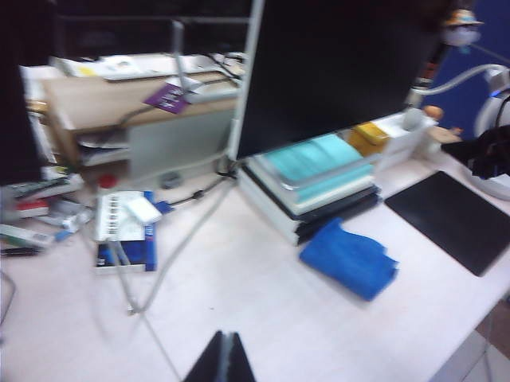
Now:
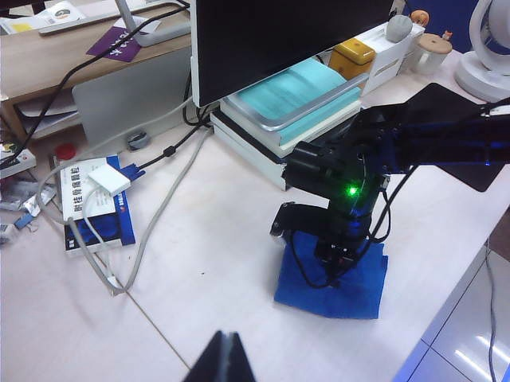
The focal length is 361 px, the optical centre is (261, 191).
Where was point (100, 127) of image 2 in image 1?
[144, 165]
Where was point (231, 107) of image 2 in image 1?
[258, 165]
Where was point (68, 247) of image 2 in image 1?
[96, 265]
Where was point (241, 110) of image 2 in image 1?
[266, 168]
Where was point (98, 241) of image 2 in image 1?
[124, 263]
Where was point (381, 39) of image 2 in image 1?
[395, 126]
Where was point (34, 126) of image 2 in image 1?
[90, 155]
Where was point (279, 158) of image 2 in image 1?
[295, 215]
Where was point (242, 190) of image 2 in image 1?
[257, 239]
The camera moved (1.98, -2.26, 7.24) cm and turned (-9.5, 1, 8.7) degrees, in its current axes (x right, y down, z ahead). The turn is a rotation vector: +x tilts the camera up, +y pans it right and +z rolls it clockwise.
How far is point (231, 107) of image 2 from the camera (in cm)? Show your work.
In image 1: (258, 165)
Lens distortion: small
Without the rotation = (258, 165) rotated by (9.5, -1, -8.7) degrees = (243, 105)
Shift in x = 243 − 231 = 12 px
Pixels from centre = 243 − 261 = -18 px
Depth = (focal length × move right − pixels from centre × move ahead) / shift = (361 × 1.98 − (-18) × 7.24) / 12 = (714.78 − (-130.32)) / 12 = 845.1 / 12 = 70.4 cm
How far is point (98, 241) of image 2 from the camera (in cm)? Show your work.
In image 1: (124, 263)
Lens distortion: small
Without the rotation = (124, 263) rotated by (9.5, -1, -8.7) degrees = (128, 223)
Shift in x = 128 − 98 = 30 px
Pixels from centre = 128 − 261 = -133 px
Depth = (focal length × move right − pixels from centre × move ahead) / shift = (361 × 1.98 − (-133) × 7.24) / 30 = (714.78 − (-962.92)) / 30 = 1677.7 / 30 = 55.9 cm
